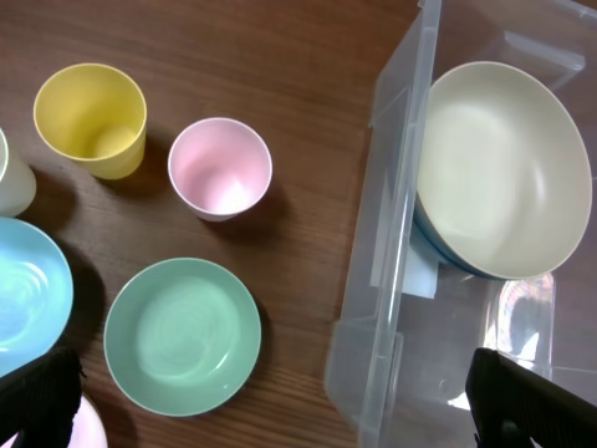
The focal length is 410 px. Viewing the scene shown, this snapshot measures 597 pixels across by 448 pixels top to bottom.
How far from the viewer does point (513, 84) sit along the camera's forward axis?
40.0 centimetres

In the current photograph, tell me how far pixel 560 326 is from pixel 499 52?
0.293 meters

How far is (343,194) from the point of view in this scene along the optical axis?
0.411 meters

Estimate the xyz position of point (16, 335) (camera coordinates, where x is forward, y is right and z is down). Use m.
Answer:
(0.314, -0.230, 0.091)

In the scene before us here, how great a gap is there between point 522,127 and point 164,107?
35.7 cm

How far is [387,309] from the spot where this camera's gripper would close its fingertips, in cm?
17.8

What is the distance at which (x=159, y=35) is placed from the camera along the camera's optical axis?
0.393 meters

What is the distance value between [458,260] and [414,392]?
0.139m

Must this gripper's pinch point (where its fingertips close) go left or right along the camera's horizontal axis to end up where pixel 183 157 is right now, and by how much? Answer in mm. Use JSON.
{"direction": "left", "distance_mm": 87}

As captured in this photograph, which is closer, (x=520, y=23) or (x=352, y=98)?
(x=520, y=23)

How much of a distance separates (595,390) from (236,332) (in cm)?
39.0

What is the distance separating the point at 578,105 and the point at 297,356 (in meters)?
0.381

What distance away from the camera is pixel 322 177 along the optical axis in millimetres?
409

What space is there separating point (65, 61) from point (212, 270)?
24.4 centimetres

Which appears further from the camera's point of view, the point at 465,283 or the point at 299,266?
the point at 465,283

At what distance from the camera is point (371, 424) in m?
0.243

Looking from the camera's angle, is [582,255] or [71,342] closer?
[71,342]

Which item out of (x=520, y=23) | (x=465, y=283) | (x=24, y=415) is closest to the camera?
(x=24, y=415)

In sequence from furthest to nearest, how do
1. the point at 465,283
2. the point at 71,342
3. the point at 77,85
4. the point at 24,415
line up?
the point at 465,283 → the point at 71,342 → the point at 77,85 → the point at 24,415

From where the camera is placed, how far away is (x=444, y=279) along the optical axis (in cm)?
42.2

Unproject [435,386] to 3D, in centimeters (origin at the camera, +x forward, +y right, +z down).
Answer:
(39.9, 13.4, 15.8)

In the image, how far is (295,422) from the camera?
14.18 inches

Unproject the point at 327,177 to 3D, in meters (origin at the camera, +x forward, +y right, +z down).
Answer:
(0.410, 0.029, -0.047)

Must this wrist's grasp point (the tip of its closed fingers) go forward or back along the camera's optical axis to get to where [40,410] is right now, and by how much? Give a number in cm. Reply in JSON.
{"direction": "back", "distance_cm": 1.8}

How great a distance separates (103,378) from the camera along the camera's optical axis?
32.7 centimetres

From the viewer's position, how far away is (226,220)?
377mm

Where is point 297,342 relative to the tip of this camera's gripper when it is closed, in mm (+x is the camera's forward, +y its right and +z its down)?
(278, 5, 76)
